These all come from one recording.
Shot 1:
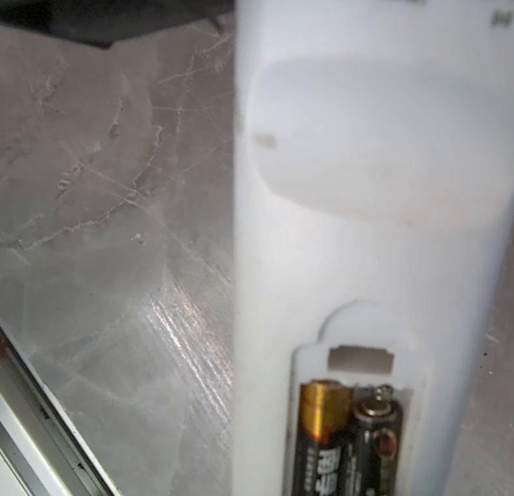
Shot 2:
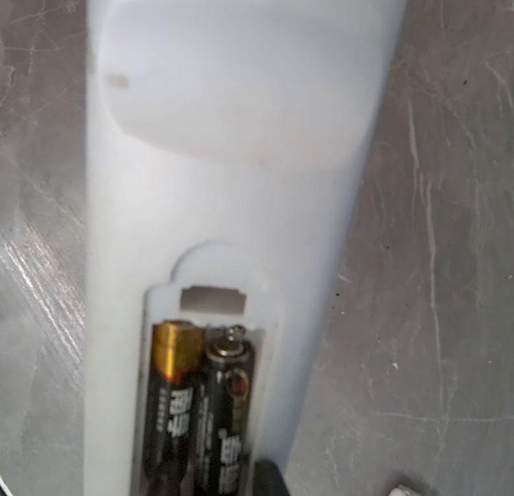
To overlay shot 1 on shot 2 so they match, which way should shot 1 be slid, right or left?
Left.
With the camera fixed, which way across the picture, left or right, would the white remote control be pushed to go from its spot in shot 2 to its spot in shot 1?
Right.
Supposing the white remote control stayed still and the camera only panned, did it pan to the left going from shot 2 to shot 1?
Yes.
